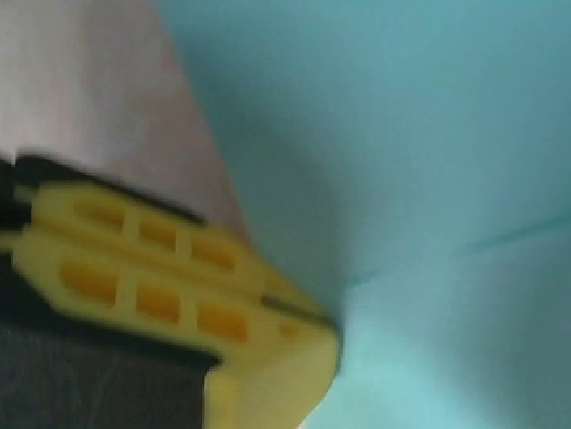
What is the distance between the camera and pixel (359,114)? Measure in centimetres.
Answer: Roughly 11.4 centimetres.
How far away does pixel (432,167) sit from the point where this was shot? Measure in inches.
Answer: Roughly 4.1 inches.
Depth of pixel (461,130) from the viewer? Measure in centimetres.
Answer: Roughly 10.0 centimetres.
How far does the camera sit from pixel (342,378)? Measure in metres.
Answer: Roughly 0.131 metres.
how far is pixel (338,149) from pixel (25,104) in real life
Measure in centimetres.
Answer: Roughly 13.9 centimetres.
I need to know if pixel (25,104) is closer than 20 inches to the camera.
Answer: Yes.
